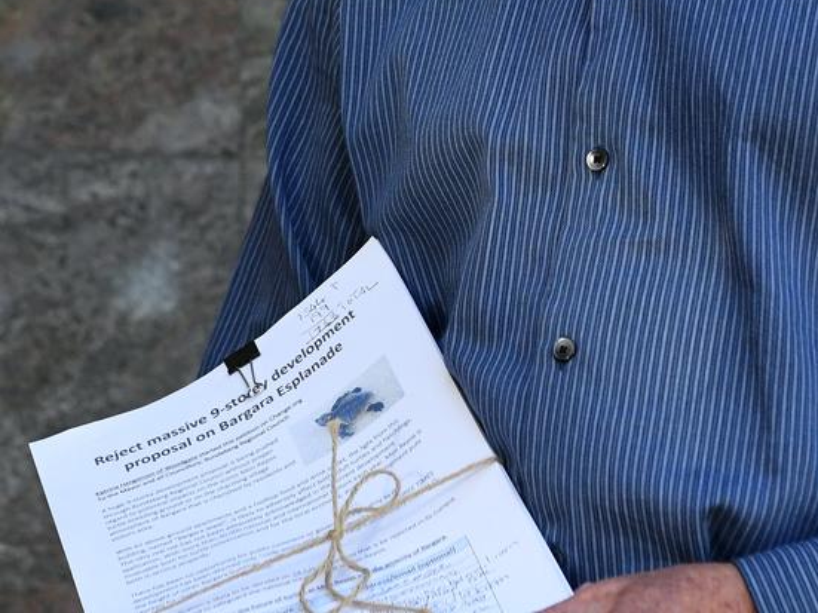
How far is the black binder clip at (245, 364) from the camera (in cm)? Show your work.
Endpoints: (250, 341), (250, 394)
Actual size: about 2.6 cm
Size in pixels = 394 - 341 = 53 px
Focal length: about 5070 px
Distance = focal length * actual size / size in pixels = 5070 * 2.6 / 53 = 248.7 cm
